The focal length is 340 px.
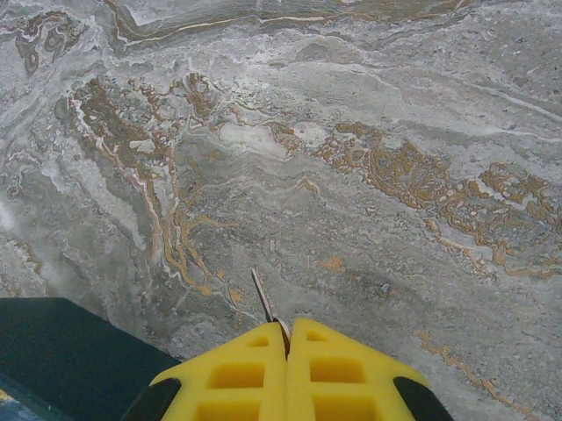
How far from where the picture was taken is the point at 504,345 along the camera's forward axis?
5.23 inches

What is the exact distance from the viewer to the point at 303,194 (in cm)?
16.4

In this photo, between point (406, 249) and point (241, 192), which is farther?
point (241, 192)

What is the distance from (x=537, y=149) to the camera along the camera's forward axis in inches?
5.81

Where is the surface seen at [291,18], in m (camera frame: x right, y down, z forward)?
(0.005, -0.107, 0.190)

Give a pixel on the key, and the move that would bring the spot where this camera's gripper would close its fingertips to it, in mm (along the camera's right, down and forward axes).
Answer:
(263,299), offset (-9, 5, 61)

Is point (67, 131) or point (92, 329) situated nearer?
point (92, 329)

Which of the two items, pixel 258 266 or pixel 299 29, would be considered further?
pixel 299 29

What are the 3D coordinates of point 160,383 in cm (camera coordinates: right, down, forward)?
(-2.3, 3.2, 6.3)

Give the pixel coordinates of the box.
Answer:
[61,351]

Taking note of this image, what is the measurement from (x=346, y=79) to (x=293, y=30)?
0.145 feet

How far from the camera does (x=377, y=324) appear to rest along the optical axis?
144mm

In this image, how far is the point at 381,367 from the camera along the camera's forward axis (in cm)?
6.7

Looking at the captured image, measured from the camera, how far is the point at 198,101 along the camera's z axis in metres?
0.189

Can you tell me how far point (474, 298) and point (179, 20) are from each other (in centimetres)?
21.7

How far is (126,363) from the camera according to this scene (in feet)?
0.456

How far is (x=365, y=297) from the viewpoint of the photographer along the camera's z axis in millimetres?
147

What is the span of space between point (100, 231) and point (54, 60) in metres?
0.125

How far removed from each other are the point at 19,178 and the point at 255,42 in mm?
160
